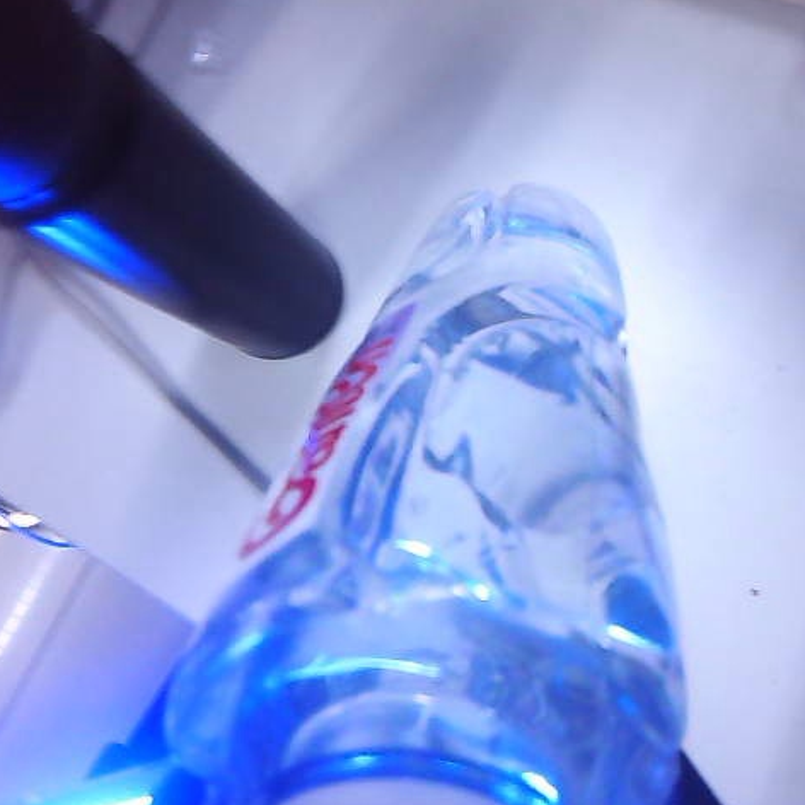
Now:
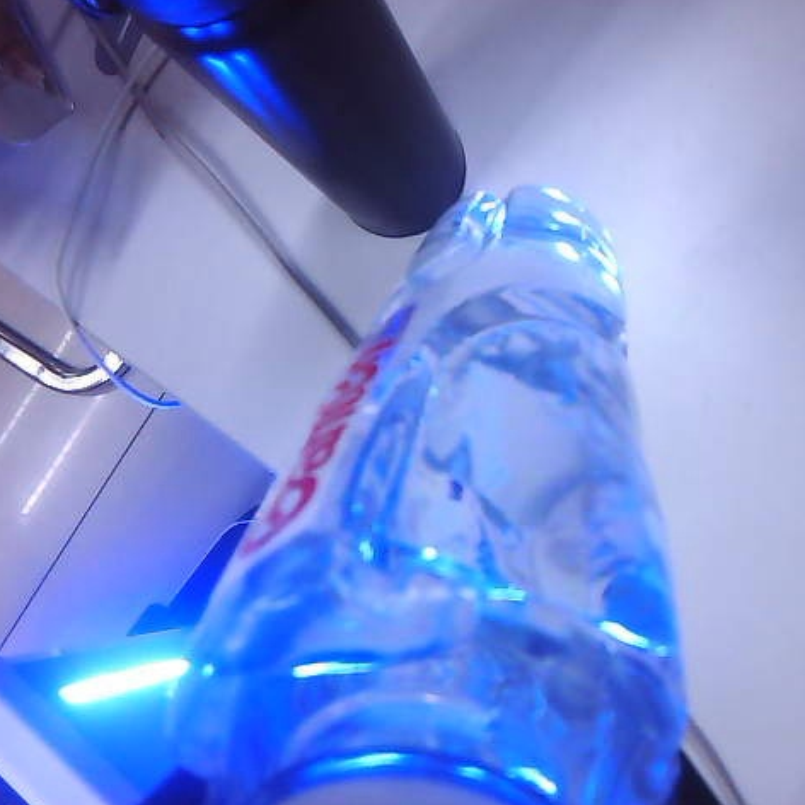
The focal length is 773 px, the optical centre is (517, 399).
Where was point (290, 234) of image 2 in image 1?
[176, 370]
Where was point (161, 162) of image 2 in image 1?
[48, 310]
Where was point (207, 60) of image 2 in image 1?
[37, 229]
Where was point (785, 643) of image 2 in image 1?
[702, 730]
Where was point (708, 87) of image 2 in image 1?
[567, 193]
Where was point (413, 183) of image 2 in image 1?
[286, 310]
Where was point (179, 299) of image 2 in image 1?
[72, 442]
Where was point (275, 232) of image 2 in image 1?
[164, 367]
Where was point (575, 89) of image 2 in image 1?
[444, 205]
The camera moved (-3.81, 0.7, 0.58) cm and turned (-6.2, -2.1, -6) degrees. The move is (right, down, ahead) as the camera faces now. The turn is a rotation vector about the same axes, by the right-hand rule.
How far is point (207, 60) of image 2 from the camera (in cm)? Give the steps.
In image 1: (37, 229)
Lens distortion: small
Without the rotation = (37, 229) rotated by (6.2, 2.1, 6) degrees = (85, 95)
Shift in x = 85 - 207 = -122 px
Pixels from centre = 85 - 517 = -432 px
Depth = (focal length × move right - pixels from centre × move ahead) / shift = (773 × (-3.81) - (-432) × 0.58) / (-122) = (-2945.13 - (-250.56)) / (-122) = -2694.57 / (-122) = 22.1 cm
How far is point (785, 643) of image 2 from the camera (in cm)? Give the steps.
In image 1: (702, 730)
Lens distortion: small
Without the rotation = (702, 730) rotated by (6.2, 2.1, 6) degrees = (694, 656)
Shift in x = 694 - 785 = -91 px
Pixels from centre = 694 - 517 = 177 px
Depth = (focal length × move right - pixels from centre × move ahead) / shift = (773 × (-3.81) - 177 × 0.58) / (-91) = (-2945.13 - 102.66) / (-91) = -3047.79 / (-91) = 33.5 cm
